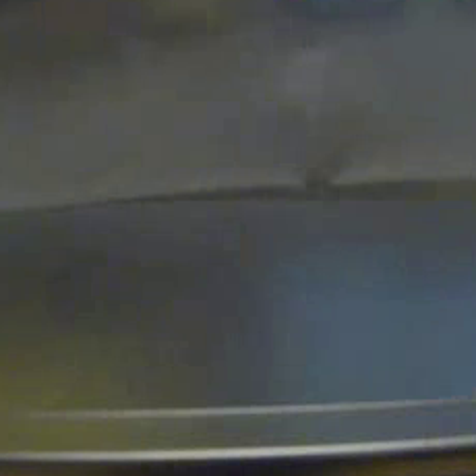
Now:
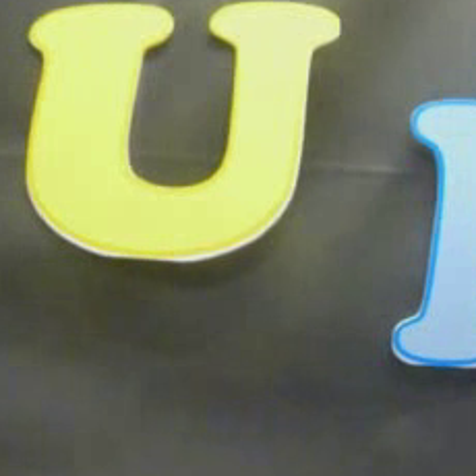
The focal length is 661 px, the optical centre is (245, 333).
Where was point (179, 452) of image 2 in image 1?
[2, 155]
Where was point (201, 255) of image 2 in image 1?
out of view
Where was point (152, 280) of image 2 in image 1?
out of view
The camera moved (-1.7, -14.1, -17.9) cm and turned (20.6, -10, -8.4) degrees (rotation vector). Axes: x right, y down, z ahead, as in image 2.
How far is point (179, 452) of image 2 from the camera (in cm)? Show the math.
Same point in image 1: (2, 155)
Lens distortion: too large to triangulate
Depth by eye ≈ 69.9 cm
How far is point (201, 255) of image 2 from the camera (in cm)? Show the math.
Same point in image 1: out of view, so can't triangulate
Depth by eye ≈ 67.4 cm
